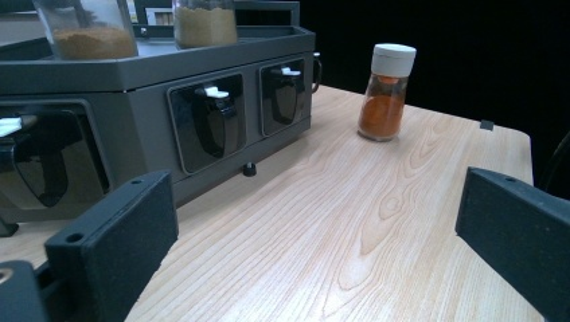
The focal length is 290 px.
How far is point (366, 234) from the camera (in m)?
0.24
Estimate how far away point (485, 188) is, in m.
0.08
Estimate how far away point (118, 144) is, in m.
0.20
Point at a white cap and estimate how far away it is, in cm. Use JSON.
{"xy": [394, 61], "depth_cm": 36.3}
